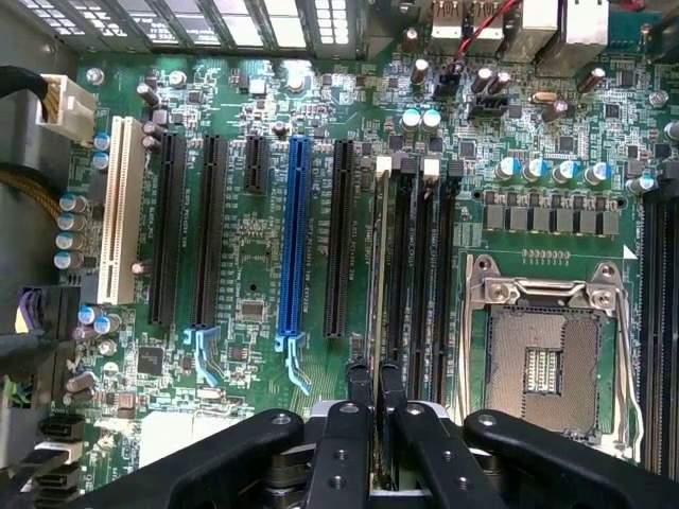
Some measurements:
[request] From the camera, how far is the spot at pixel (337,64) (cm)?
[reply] 20 cm.
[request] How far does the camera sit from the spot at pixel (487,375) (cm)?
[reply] 19 cm.
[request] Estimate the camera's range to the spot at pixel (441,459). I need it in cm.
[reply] 9 cm.
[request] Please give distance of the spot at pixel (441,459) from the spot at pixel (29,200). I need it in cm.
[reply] 20 cm.
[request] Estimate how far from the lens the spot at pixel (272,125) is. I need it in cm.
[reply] 20 cm.
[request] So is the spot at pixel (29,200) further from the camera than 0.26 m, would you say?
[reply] No.
